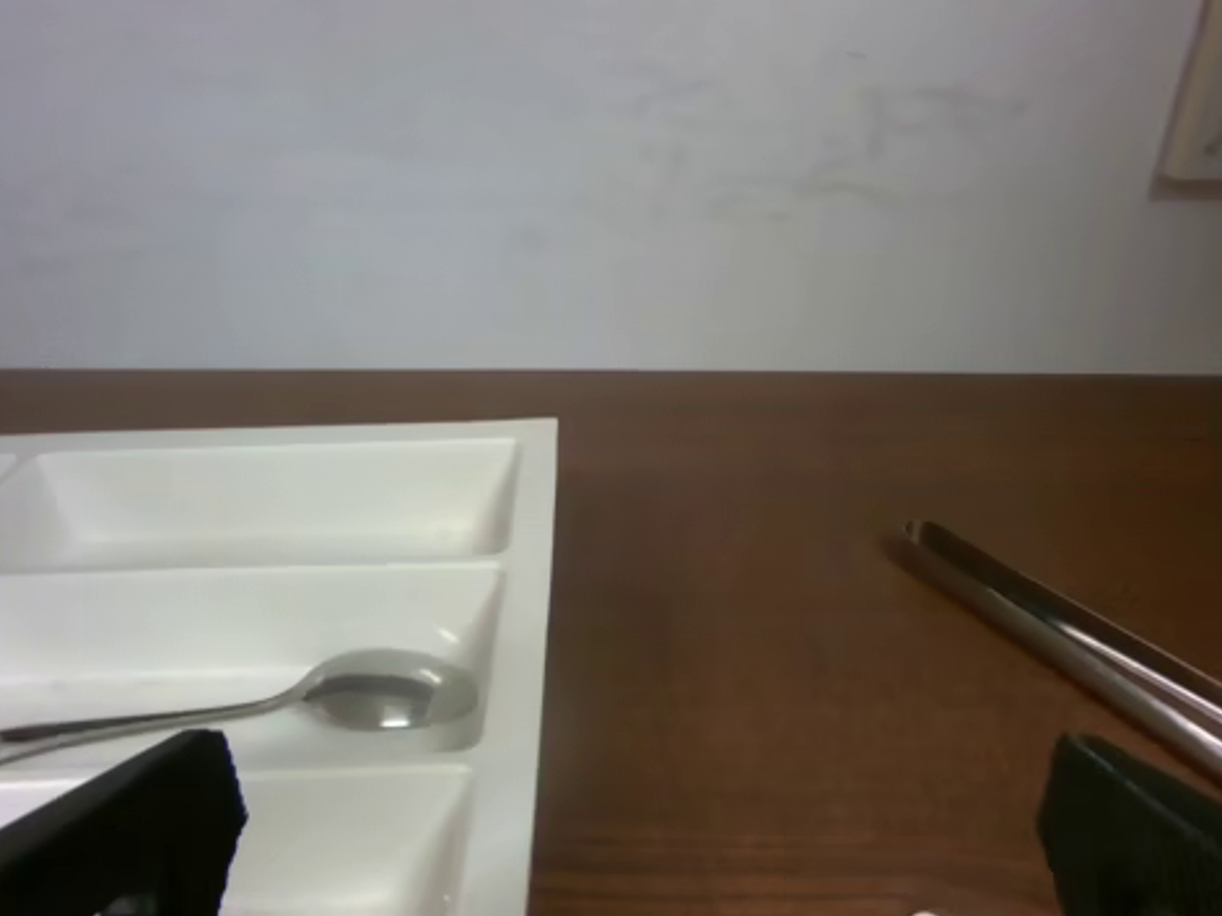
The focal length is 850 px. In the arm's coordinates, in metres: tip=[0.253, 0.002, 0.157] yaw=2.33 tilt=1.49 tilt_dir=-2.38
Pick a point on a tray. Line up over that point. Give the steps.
Tray: at (198, 507)
Where the gripper would land: below the image
Gap right in the image ≈ -0.222 m
Gap up in the image ≈ 0.295 m
Image right, in the arm's axes = (cos(yaw), sin(yaw)) = (cos(2.33), sin(2.33)) = (-0.688, 0.725)
Image up, in the arm's axes = (-sin(yaw), cos(yaw)) = (-0.725, -0.688)
Move = gap right × image right + gap up × image up = -0.222 × (-0.688, 0.725) + 0.295 × (-0.725, -0.688) = (-0.061, -0.364) m
New position = tip + move = (0.253, 0.002) + (-0.061, -0.364) = (0.192, -0.362) m
Distance to move = √((-0.061)² + (-0.364)²) = 0.369 m
Lined up to begin with (within 0.02 m)? 0.369 ≥ 0.02, so no
